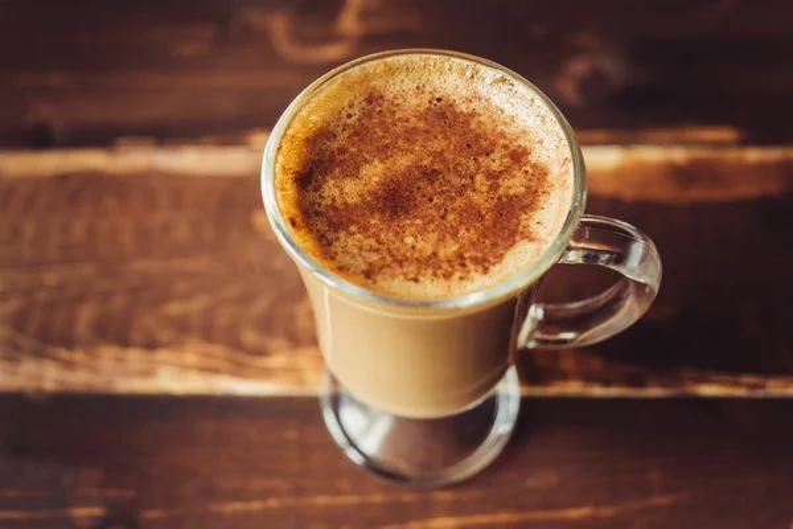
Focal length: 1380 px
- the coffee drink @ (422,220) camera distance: 369 mm
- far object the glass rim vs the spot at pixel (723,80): the spot at pixel (723,80)
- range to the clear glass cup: 373 mm
